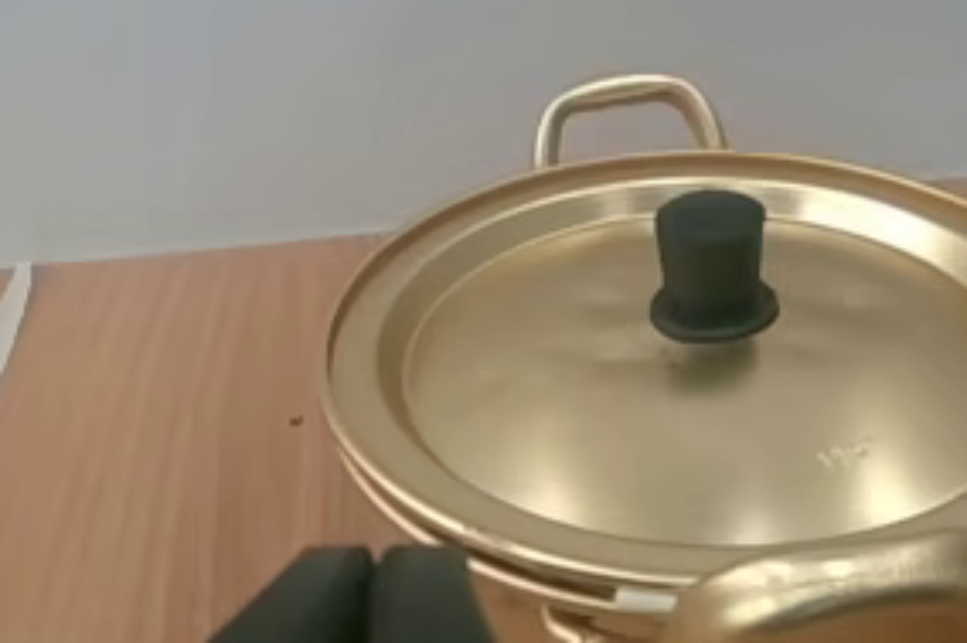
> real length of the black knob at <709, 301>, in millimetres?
around 32 millimetres
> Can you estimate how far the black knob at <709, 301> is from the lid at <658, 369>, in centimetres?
around 1.9 centimetres
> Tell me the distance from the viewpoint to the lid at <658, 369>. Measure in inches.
around 10.7 inches
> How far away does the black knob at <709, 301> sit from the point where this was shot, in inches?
around 11.0 inches
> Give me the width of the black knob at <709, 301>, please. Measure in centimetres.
around 2.1 centimetres
